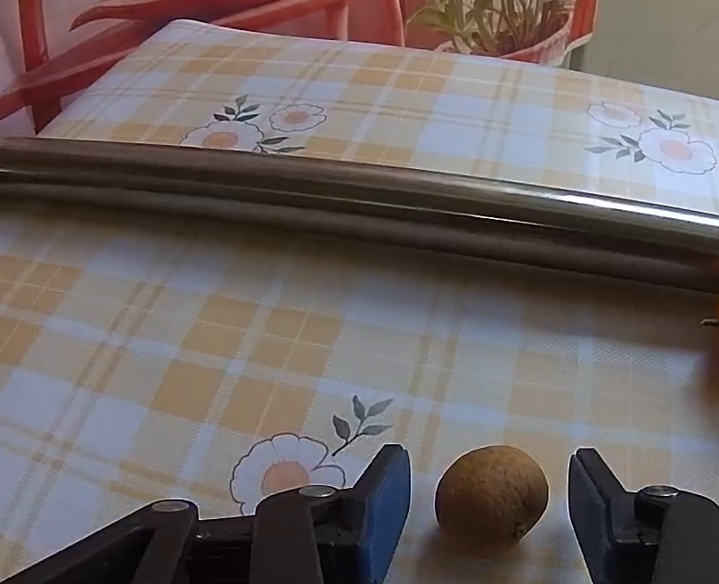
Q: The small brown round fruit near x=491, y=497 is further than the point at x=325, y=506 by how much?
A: Approximately 0.042 metres
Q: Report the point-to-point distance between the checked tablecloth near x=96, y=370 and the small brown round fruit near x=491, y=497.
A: Approximately 0.133 metres
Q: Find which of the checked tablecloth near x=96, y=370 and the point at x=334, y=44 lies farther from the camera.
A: The point at x=334, y=44
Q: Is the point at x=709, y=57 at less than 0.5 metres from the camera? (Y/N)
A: N
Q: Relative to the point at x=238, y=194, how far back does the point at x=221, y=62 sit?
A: Approximately 0.127 metres
